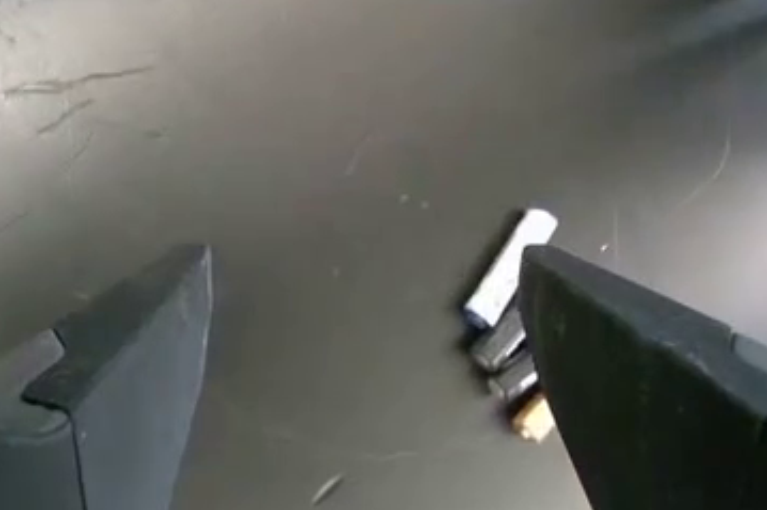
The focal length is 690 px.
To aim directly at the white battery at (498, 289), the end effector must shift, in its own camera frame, down.
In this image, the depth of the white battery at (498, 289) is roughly 21.4cm.
